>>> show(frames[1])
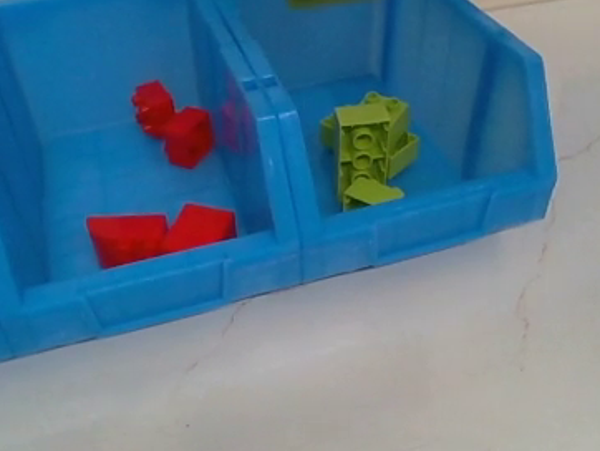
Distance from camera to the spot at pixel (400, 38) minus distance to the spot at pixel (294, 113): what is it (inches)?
Roughly 6.6in.

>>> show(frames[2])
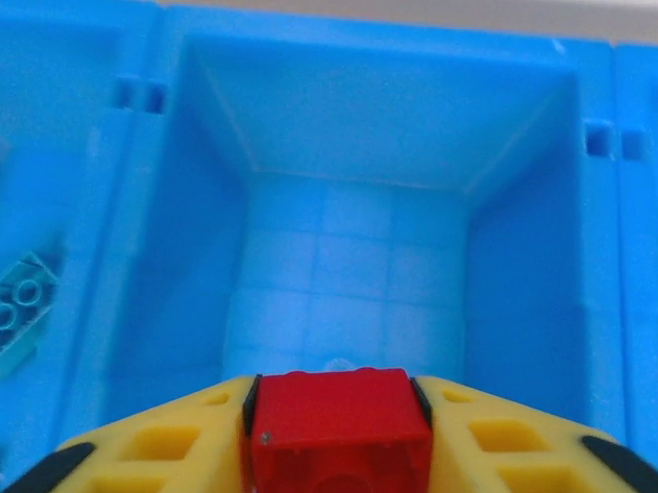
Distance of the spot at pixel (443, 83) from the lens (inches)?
Roughly 5.7in.

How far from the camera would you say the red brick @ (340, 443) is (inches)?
Roughly 2.8in.

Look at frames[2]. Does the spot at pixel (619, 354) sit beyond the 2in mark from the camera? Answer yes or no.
Yes.

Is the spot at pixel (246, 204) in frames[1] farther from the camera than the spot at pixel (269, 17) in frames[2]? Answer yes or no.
Yes.

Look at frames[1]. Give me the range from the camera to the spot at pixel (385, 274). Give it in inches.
Roughly 15.5in.

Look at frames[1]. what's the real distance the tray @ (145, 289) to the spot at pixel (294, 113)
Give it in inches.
Roughly 4.5in.

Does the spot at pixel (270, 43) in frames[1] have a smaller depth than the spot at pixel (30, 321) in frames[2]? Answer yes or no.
No.

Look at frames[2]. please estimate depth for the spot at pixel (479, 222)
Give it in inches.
Roughly 8.4in.

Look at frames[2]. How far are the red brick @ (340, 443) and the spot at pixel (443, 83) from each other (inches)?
Roughly 4.9in.

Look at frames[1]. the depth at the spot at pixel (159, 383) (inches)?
Roughly 13.4in.

